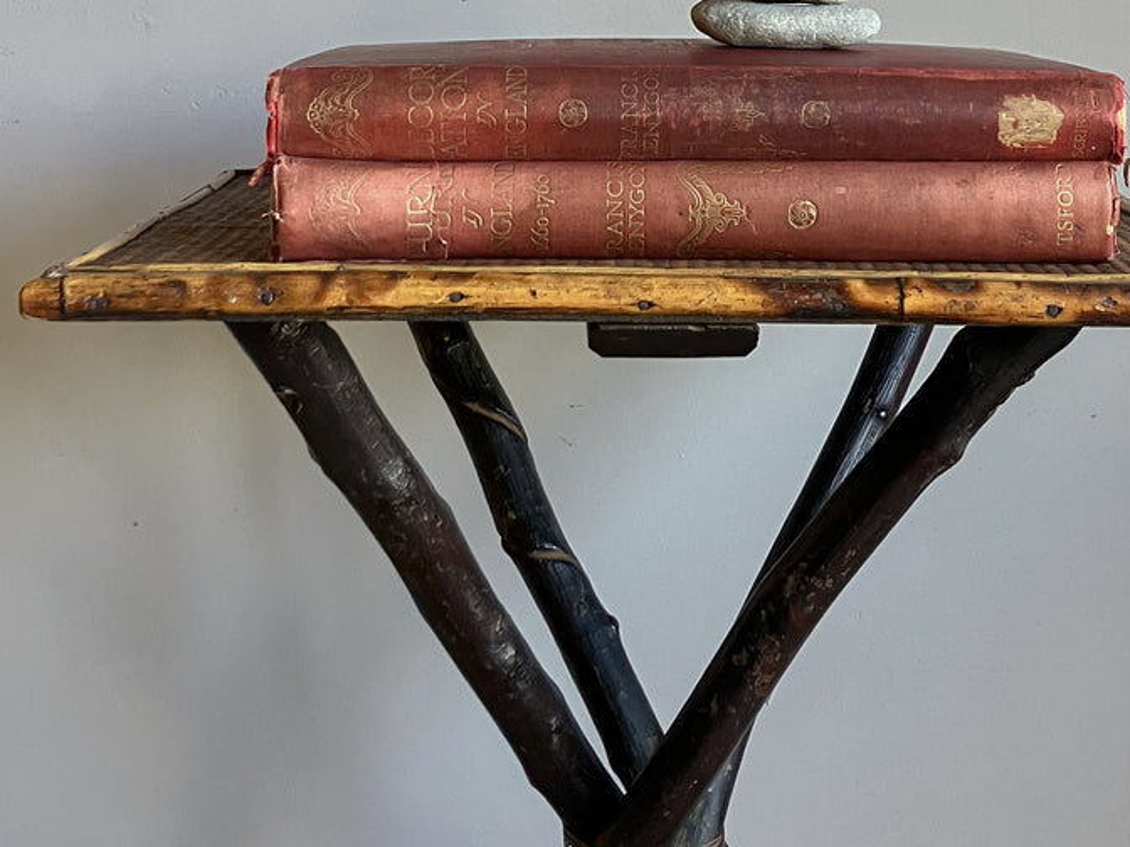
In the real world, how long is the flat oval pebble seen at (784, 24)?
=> A ruler laid along the flat oval pebble seen at (784, 24) would read about 8.5 cm.
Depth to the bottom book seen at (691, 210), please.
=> The depth of the bottom book seen at (691, 210) is 101.1 cm.
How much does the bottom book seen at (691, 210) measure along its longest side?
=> Along its longest axis, the bottom book seen at (691, 210) measures 34.1 cm.
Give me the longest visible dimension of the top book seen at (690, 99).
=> A ruler laid along the top book seen at (690, 99) would read about 34.5 cm.
